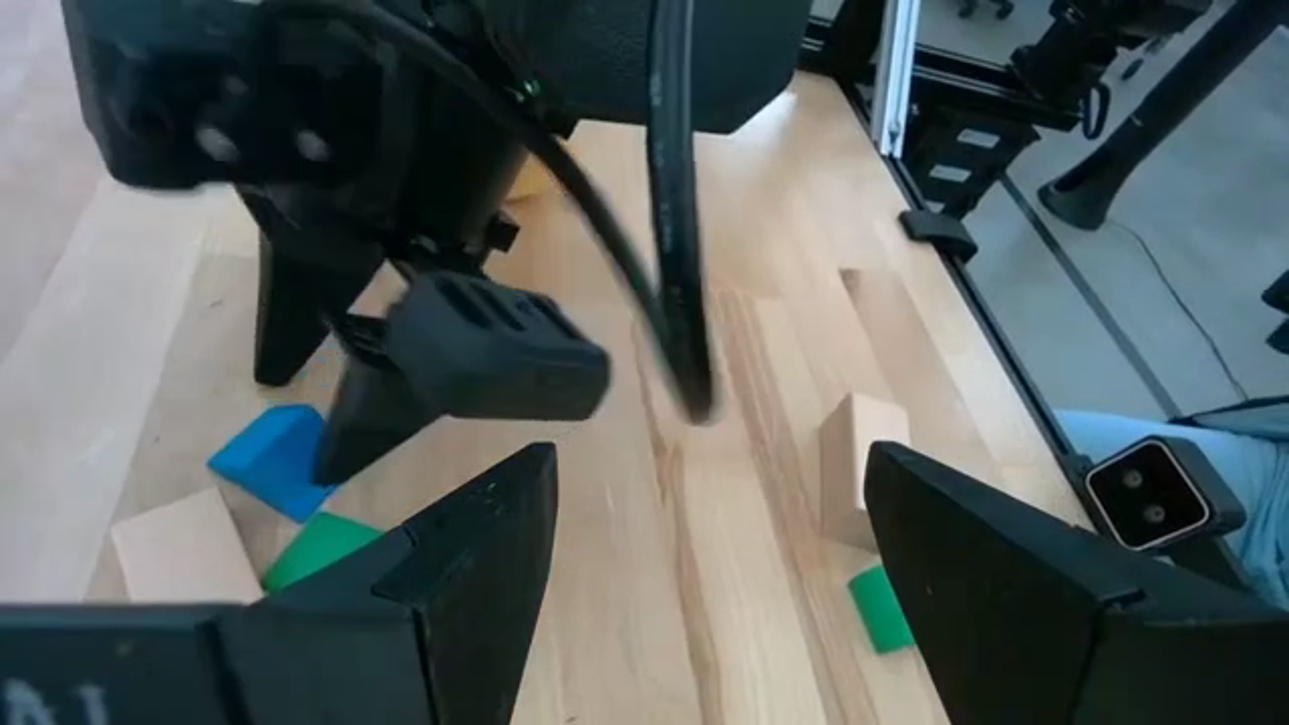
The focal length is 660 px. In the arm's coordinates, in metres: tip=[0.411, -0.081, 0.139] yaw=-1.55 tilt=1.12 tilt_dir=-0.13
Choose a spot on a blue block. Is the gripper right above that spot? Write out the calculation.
Blue block: pixel (262, 462)
Going straight down, the gripper lands at: (557, 710)
Gap right in the picture ≈ -0.108 m
Gap up in the picture ≈ 0.062 m
Picture right, in the arm's axes = (cos(yaw), sin(yaw)) = (cos(-1.55), sin(-1.55)) = (0.021, -1.000)
Picture up, in the arm's axes = (-sin(yaw), cos(yaw)) = (1.000, 0.021)
Move = gap right × picture right + gap up × picture up = -0.108 × (0.021, -1.000) + 0.062 × (1.000, 0.021) = (0.060, 0.109) m
New position = tip + move = (0.411, -0.081) + (0.060, 0.109) = (0.471, 0.028) m
Distance to move = √(0.060² + 0.109²) = 0.124 m
Lined up (within 0.02 m)? 0.124 ≥ 0.02, so no
